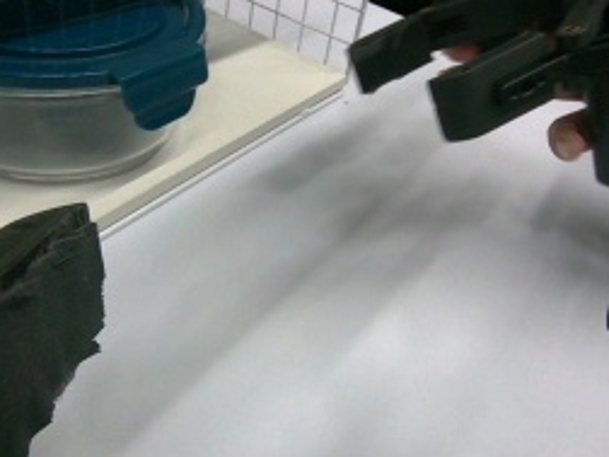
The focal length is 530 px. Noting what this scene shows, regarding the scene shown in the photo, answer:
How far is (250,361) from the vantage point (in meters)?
0.22

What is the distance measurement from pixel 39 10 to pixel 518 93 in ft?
0.74

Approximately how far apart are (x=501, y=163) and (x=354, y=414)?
0.24 meters

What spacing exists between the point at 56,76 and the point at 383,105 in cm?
26.0

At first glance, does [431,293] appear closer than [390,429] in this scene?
No

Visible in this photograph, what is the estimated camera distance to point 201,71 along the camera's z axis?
0.24 meters

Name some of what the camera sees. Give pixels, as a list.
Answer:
- smooth blue plastic lid (22, 20)

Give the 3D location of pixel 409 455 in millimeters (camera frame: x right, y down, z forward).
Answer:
(41, 87, 205)

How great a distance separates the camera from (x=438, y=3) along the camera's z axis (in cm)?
24.6

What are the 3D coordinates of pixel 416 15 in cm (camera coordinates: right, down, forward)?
(5.3, -10.0, 24.2)

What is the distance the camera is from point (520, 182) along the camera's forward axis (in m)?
0.36

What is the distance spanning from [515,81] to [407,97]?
0.871 ft

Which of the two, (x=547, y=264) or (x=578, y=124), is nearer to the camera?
(x=578, y=124)

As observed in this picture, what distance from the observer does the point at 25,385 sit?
0.217 feet

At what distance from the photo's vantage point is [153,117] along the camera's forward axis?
23.4cm

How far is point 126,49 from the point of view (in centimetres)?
23.3

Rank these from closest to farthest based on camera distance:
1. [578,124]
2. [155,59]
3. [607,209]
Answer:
[155,59] < [578,124] < [607,209]

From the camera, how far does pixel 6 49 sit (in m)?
0.21
